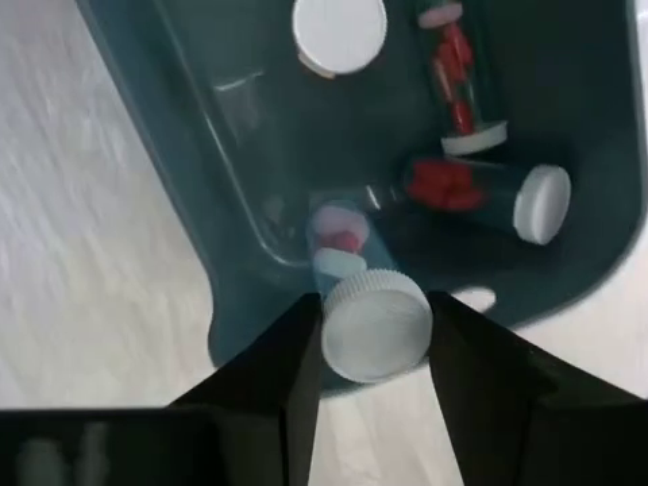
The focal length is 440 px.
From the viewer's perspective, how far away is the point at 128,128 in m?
0.188

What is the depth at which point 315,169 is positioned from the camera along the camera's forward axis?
19.6 centimetres

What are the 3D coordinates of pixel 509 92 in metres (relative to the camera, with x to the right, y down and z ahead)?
(0.074, -0.060, 0.171)

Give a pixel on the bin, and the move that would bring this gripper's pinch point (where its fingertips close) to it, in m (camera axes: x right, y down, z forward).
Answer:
(613, 203), offset (0.080, -0.031, 0.030)

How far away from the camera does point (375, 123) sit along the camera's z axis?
0.633 feet

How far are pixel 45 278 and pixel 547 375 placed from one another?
21.2 cm

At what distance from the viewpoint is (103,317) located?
0.694 feet

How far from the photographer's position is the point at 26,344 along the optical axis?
0.212m

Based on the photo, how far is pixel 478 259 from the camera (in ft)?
0.565

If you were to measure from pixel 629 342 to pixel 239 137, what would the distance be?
0.242 meters

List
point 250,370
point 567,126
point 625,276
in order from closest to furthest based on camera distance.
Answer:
point 250,370
point 567,126
point 625,276

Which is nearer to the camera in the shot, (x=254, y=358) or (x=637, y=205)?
(x=254, y=358)

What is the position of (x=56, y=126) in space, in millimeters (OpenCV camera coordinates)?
(-111, -48, 185)

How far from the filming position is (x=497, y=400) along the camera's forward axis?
0.068m

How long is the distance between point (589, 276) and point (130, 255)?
0.612 ft

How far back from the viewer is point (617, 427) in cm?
4.3

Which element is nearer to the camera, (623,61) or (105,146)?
(623,61)

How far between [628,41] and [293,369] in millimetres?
127
